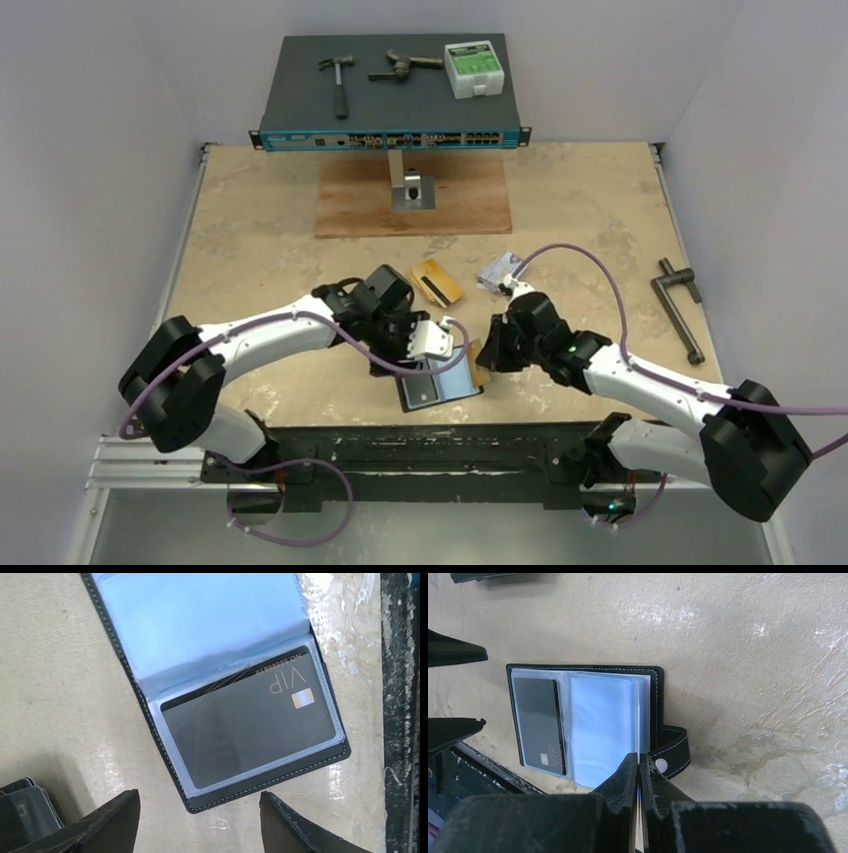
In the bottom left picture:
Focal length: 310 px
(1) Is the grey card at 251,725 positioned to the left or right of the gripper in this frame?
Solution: right
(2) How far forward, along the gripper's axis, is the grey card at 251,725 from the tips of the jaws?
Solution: 4.4 cm
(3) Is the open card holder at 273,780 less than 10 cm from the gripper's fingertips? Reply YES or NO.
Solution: YES
